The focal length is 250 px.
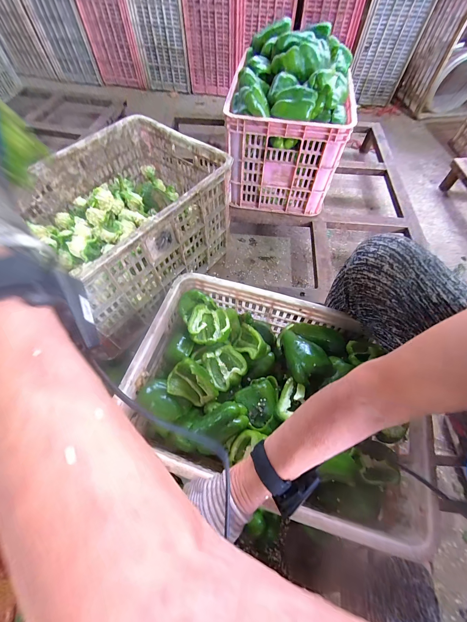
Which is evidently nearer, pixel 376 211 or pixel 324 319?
pixel 324 319

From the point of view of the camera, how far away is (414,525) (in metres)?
0.376

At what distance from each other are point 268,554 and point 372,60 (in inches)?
88.91

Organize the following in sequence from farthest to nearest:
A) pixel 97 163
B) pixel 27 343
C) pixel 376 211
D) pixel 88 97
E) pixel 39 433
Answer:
pixel 88 97 → pixel 376 211 → pixel 97 163 → pixel 27 343 → pixel 39 433

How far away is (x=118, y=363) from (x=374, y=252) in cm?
67.8

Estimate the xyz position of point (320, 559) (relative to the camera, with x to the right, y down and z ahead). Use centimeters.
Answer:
(18.2, 51.8, 51.8)

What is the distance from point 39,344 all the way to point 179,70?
1.832 meters

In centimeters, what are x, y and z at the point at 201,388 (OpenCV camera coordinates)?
(-6.1, 14.8, 47.8)

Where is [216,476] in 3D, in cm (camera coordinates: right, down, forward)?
(-2.5, 23.7, 35.6)

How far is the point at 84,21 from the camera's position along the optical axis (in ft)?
4.146

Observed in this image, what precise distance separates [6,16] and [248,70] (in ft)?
5.443

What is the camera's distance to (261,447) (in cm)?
33.2

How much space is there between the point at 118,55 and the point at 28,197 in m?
1.377

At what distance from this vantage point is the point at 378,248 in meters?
0.365

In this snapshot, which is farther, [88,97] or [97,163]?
[88,97]

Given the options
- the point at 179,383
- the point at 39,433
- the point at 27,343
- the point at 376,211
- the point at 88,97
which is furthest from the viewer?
the point at 88,97

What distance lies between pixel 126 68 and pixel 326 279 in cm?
167.3

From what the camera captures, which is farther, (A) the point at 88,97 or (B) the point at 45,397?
(A) the point at 88,97

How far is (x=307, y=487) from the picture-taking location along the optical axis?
0.320m

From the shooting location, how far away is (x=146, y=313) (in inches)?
25.75

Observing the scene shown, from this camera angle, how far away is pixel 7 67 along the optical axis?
1.163 metres

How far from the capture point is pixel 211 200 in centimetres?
60.7

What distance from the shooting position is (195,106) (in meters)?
1.483
